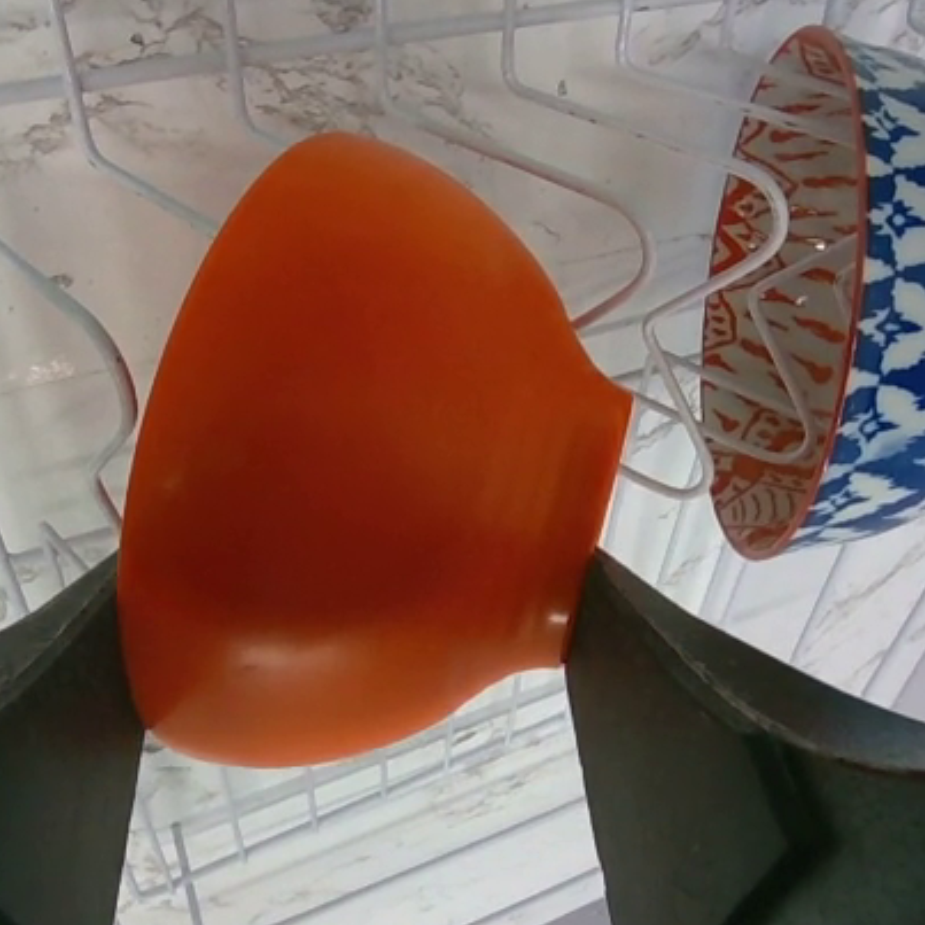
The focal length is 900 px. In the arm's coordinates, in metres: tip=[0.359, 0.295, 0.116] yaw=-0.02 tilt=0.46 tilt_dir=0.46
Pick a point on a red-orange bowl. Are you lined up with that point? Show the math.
Red-orange bowl: pixel (352, 414)
Going straight down, the gripper lands at: (358, 563)
Error right in the picture ~ -0.006 m
Error up in the picture ~ 0.040 m
Picture right, in the arm's axes = (cos(yaw), sin(yaw)) = (cos(-0.02), sin(-0.02)) = (1.000, -0.020)
Picture up, in the arm's axes = (-sin(yaw), cos(yaw)) = (0.020, 1.000)
Move = error right * picture right + error up * picture up = -0.006 * (1.000, -0.020) + 0.040 * (0.020, 1.000) = (-0.005, 0.040) m
New position = tip + move = (0.359, 0.295) + (-0.005, 0.040) = (0.354, 0.335) m
Length of the move = sqrt((-0.005)**2 + 0.040**2) = 0.040 m
Lined up (within 0.02 m)? 0.040 >= 0.02, so no
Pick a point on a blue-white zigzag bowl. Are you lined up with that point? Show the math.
Blue-white zigzag bowl: pixel (914, 276)
Going straight down, the gripper lands at: (358, 563)
Error right in the picture ~ 0.098 m
Error up in the picture ~ 0.036 m
Picture right, in the arm's axes = (cos(yaw), sin(yaw)) = (cos(-0.02), sin(-0.02)) = (1.000, -0.020)
Picture up, in the arm's axes = (-sin(yaw), cos(yaw)) = (0.020, 1.000)
Move = error right * picture right + error up * picture up = 0.098 * (1.000, -0.020) + 0.036 * (0.020, 1.000) = (0.099, 0.034) m
New position = tip + move = (0.359, 0.295) + (0.099, 0.034) = (0.458, 0.329) m
Length of the move = sqrt(0.099**2 + 0.034**2) = 0.105 m
Lined up (within 0.02 m)? 0.105 >= 0.02, so no
